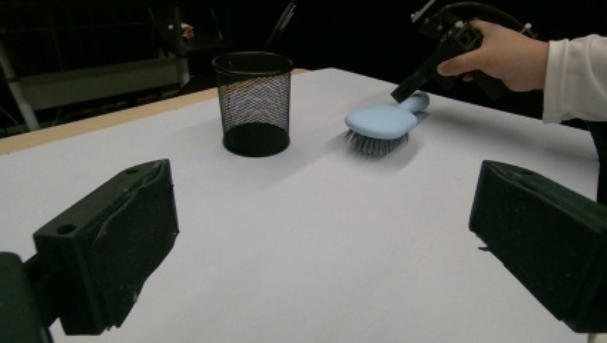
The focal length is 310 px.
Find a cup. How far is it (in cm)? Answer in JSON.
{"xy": [254, 105], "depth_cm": 32.4}
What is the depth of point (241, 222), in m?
0.27
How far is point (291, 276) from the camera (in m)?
0.22
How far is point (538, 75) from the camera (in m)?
0.38
